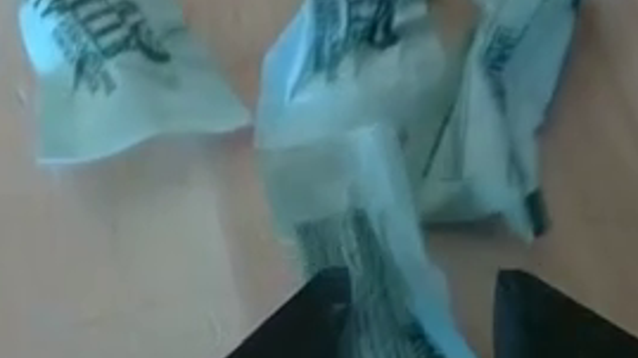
Query: Along the viewing direction, how far away is pixel (598,354)? I need it in cm. A rough figure will do. Write numbers in words.
Result: Eight centimetres.
Query: Could you tell me how far apart pixel (100,304) and pixel (228,273) really are? I need it in cm. A rough figure will do. Write numbers in words.
Result: Two centimetres.
Query: Is the gap between the camera and pixel (418,356) smaller than 7 centimetres?
Result: No.
Query: Distance, pixel (598,354) to pixel (136,181)? I need it in cm. A rough figure will do. Write numbers in words.
Result: Eight centimetres.
Query: Please report the distance between the lens and pixel (228,273). I need it in cm. A rough figure will do. Write numbers in words.
Result: Twelve centimetres.
Query: For this image, determine the depth of pixel (100,304). I need it in cm. A rough figure will do. Write numbers in words.
Result: Twelve centimetres.
Query: Depth to pixel (136,181), please. I need it in cm. A rough figure will do. Write numbers in words.
Result: Twelve centimetres.
Query: Length of the straight line joining pixel (250,212) and pixel (418,356)? I need it in cm. A rough figure will do. Write numbers in words.
Result: Three centimetres.
